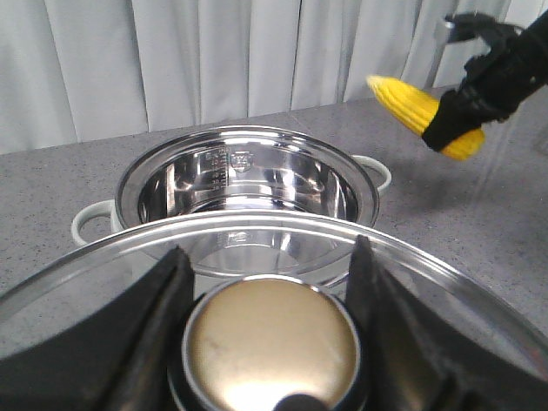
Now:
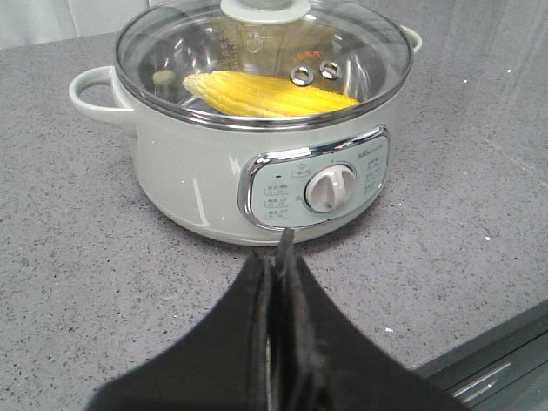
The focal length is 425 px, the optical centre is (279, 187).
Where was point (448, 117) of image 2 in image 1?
[420, 230]
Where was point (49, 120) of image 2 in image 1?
[45, 230]
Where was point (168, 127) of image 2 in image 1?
hidden
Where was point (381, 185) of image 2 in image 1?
hidden
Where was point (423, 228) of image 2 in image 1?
hidden
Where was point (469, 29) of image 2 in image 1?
hidden
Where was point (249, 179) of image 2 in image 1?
hidden
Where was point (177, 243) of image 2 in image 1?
hidden
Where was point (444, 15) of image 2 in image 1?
hidden
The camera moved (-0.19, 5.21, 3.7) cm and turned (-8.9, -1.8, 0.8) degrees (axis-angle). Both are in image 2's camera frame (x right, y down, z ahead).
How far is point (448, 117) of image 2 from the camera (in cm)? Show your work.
In image 1: (420, 230)
Lens distortion: small
Corrected for the turn = (420, 230) rotated by (8.9, 1.8, -0.8) degrees = (435, 162)
Shift in y = 162 − 117 = 45 px
Pixels from centre = 162 − 187 = -25 px
Depth = (focal length × move down − pixels from centre × move ahead) ÷ shift = (425 × 5.21 − (-25) × 3.7) ÷ 45 = (2214.25 − (-92.5)) ÷ 45 = 2306.75 ÷ 45 = 51.3 cm
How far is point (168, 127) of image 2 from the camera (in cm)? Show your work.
In image 1: hidden, so can't triangulate
Estimated depth ≈ 29.0 cm
